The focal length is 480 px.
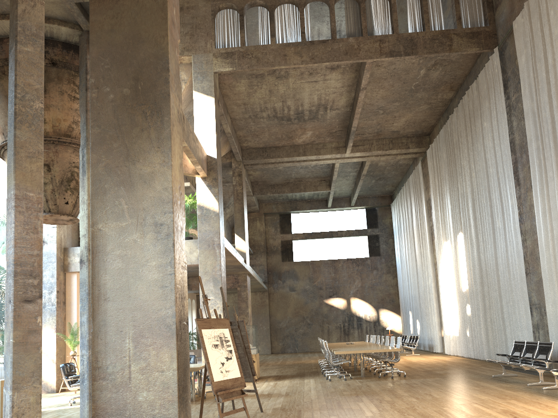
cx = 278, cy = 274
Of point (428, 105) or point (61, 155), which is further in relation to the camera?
point (428, 105)

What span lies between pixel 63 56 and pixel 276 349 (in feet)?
75.5

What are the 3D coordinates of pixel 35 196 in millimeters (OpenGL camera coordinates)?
(-2862, 906, -5633)

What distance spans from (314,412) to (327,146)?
603 inches

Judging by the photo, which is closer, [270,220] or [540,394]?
[540,394]

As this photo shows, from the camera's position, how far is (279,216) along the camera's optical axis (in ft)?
99.2

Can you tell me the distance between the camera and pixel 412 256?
24432 millimetres

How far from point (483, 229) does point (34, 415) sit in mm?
13287

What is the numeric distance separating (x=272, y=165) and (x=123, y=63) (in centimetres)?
1554

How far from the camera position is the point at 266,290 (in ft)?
96.1

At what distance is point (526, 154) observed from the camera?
39.5 feet

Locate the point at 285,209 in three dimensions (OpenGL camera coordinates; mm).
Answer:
(426, 3997, -29934)

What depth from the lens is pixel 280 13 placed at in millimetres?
14114

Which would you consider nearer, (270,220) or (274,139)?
(274,139)

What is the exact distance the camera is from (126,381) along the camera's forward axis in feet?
19.4

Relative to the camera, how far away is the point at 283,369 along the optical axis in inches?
667

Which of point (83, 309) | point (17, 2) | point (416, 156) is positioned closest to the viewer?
point (17, 2)

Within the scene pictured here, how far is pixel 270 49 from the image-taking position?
13.7 meters

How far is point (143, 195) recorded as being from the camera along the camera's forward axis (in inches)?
244

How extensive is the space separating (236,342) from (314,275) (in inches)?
861

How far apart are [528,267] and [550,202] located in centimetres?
221

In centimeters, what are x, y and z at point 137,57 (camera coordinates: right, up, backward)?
(-190, 290, -642)

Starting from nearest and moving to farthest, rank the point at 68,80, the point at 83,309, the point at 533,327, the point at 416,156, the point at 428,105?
the point at 83,309 → the point at 68,80 → the point at 533,327 → the point at 428,105 → the point at 416,156
